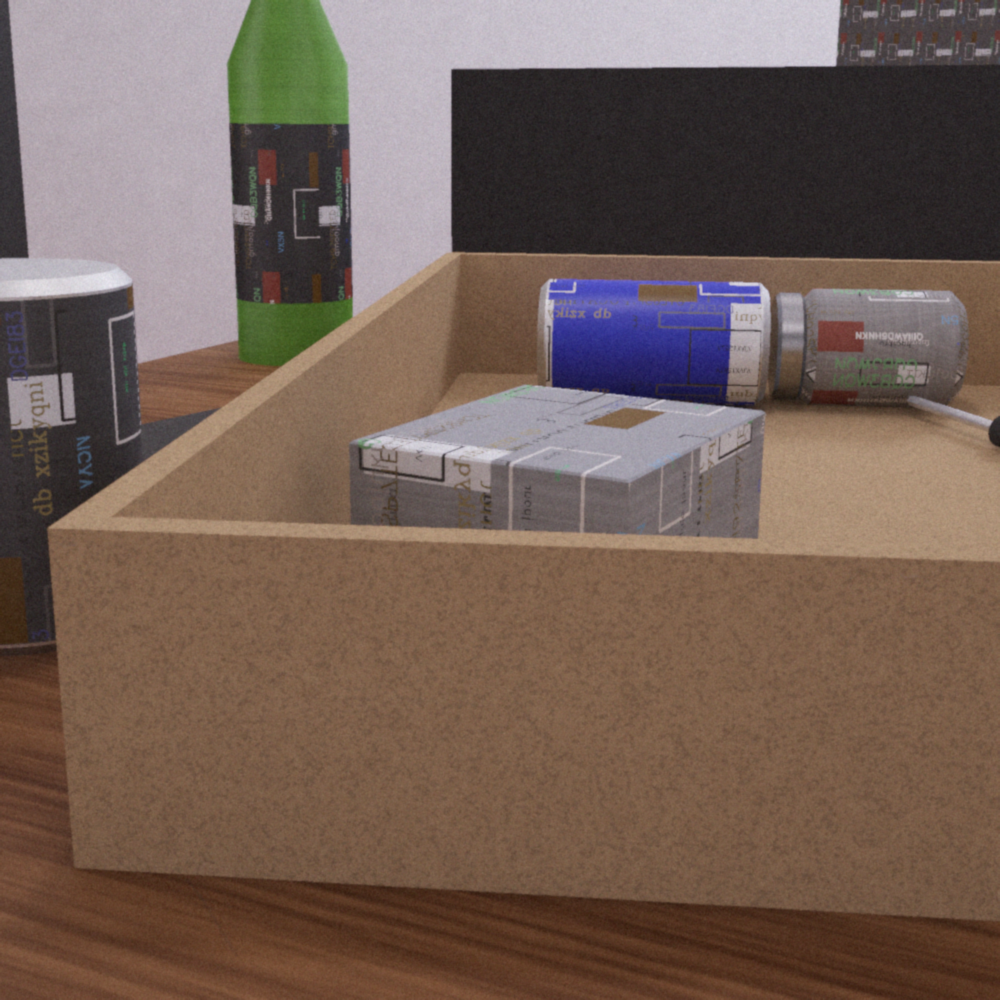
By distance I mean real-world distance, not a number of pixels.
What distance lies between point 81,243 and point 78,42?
50.6 centimetres

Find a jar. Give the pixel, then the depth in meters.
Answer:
(867, 347), 0.737 meters

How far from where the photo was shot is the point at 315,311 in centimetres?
89.8

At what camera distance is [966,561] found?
264 millimetres

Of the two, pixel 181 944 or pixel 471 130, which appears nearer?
pixel 181 944

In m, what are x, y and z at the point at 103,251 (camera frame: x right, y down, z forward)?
(-1.048, -0.657, 3.733)

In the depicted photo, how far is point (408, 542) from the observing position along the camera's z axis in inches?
10.75

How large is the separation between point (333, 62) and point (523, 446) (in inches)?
20.28

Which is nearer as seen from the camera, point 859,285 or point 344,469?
point 344,469

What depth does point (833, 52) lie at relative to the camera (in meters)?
3.73

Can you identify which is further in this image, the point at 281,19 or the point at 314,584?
the point at 281,19

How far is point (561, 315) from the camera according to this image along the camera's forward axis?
0.75m

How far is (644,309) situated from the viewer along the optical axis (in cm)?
74.3

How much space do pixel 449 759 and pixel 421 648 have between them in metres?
0.02

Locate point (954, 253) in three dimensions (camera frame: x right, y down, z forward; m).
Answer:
(0.367, -0.199, 1.142)

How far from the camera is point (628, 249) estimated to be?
1.25 metres

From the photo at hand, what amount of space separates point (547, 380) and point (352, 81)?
3.11 metres

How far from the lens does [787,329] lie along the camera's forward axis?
0.74 meters
